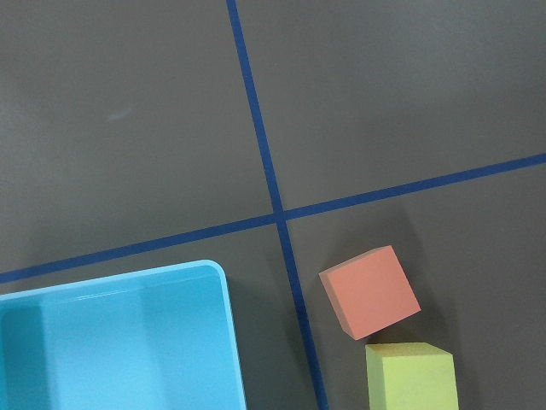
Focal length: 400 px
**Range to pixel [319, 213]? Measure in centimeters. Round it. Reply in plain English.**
The z-distance from the camera to pixel [319, 213] is 41 cm.

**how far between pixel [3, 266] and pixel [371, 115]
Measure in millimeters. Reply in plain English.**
The direct distance between pixel [3, 266] and pixel [371, 115] works out to 412 mm.

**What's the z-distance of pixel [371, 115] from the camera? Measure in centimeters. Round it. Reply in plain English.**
Along the camera's viewing axis, pixel [371, 115] is 43 cm out.

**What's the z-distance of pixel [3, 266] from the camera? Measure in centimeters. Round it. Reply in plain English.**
In camera coordinates, pixel [3, 266] has a depth of 40 cm.

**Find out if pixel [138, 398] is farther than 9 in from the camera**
Yes

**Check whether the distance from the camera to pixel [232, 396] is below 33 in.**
Yes

